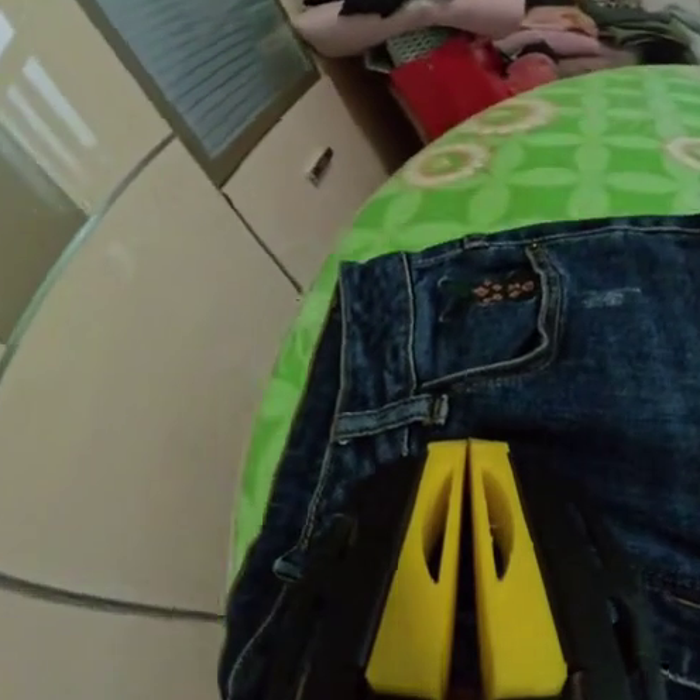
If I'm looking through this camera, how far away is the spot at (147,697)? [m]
0.256 m

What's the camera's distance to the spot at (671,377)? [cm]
13.2 cm

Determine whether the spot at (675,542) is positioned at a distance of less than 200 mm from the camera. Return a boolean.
true

